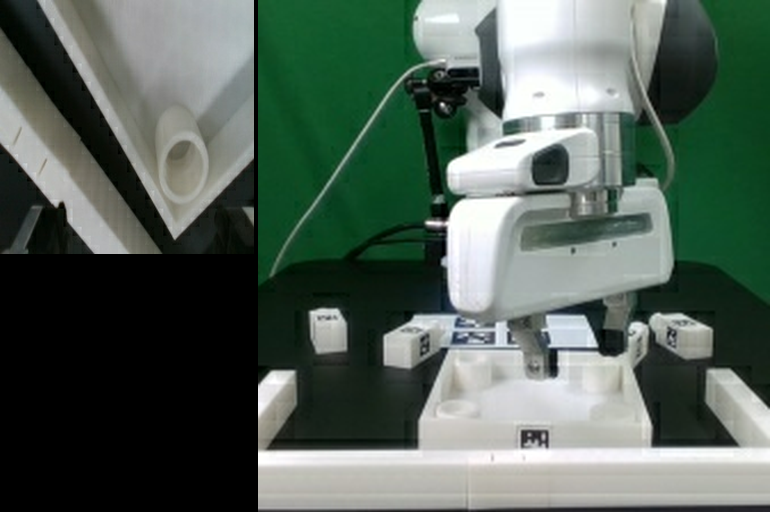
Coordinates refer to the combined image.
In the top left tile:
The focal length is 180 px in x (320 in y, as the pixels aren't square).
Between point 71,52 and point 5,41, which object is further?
point 5,41

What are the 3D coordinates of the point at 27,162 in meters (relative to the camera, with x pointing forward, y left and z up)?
(0.126, 0.071, -0.015)

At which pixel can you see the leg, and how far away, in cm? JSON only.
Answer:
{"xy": [182, 165], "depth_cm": 14.8}

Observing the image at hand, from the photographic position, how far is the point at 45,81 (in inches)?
5.45

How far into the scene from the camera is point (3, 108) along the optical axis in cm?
11.6

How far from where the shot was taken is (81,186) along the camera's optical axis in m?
0.132

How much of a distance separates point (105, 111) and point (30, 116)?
0.054m

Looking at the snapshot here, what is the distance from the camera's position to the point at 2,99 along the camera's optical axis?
11.5 cm

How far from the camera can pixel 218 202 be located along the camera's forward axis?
0.158m

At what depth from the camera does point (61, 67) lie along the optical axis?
0.135 metres

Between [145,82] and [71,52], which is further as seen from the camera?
[145,82]

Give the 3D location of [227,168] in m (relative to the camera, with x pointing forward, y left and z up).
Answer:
(0.127, -0.070, -0.017)

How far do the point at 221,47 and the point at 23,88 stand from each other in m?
0.140

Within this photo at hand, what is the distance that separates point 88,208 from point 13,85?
7.0cm

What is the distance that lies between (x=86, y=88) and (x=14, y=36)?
0.182 feet

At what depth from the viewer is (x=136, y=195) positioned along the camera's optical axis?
6.33 inches

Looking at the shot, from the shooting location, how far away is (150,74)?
0.428ft

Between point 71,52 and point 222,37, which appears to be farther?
point 222,37
